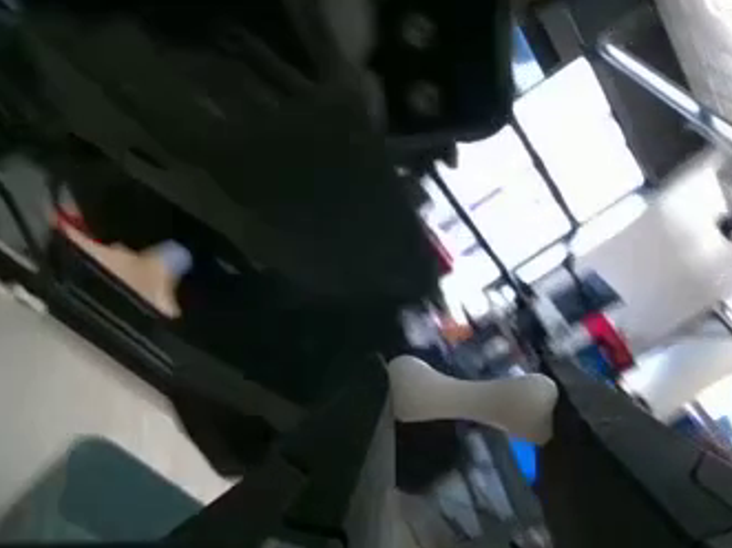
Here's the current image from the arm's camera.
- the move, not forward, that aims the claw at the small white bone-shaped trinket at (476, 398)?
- 2 mm left, 5 mm up
